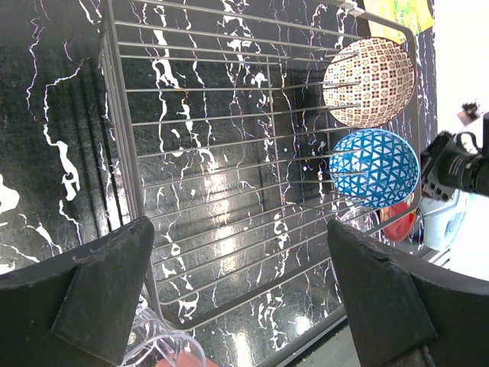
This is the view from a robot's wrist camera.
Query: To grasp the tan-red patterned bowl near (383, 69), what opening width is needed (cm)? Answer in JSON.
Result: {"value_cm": 10.8}
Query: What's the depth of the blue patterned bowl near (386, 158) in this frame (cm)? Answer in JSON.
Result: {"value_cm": 39.6}
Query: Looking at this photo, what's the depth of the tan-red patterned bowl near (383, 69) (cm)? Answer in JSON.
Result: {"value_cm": 38.1}
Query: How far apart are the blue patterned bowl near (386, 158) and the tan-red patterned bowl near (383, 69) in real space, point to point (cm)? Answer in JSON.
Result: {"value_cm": 11.5}
